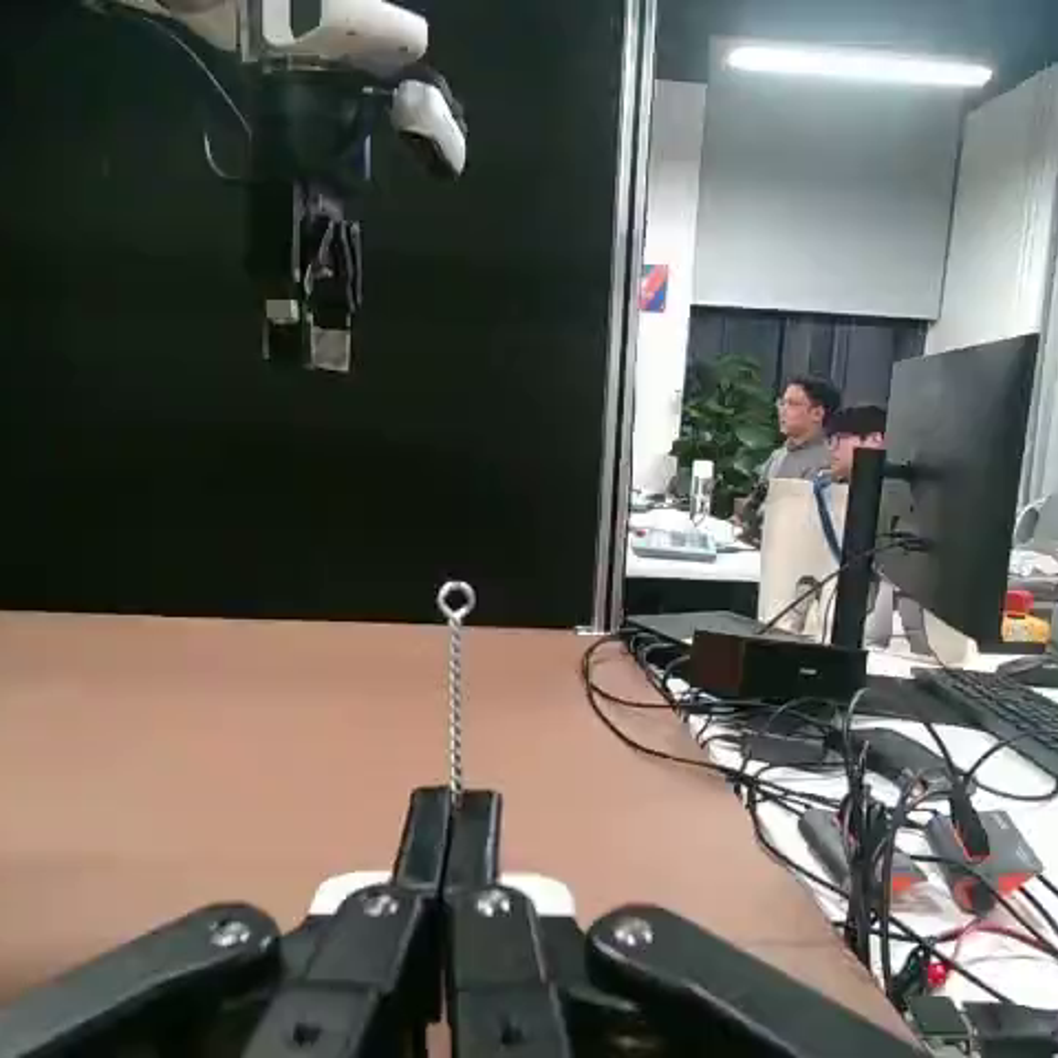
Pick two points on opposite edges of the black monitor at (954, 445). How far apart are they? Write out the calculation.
Real size ≈ 31.0 cm
Edges: (932, 612), (967, 349)
Apparent size = sqrt((967 - 932)^2 + (612 - 349)^2) = 265 px
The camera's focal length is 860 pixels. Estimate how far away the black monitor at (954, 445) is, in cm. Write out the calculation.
Depth = focal length * real size / apparent size = 860 * 31.0 / 265 = 100.6 cm
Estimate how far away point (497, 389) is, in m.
1.305
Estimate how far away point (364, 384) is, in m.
1.297
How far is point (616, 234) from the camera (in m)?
1.273
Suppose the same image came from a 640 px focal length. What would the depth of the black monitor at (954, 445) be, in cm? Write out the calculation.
Depth = focal length * real size / apparent size = 640 * 31.0 / 265 = 74.9 cm
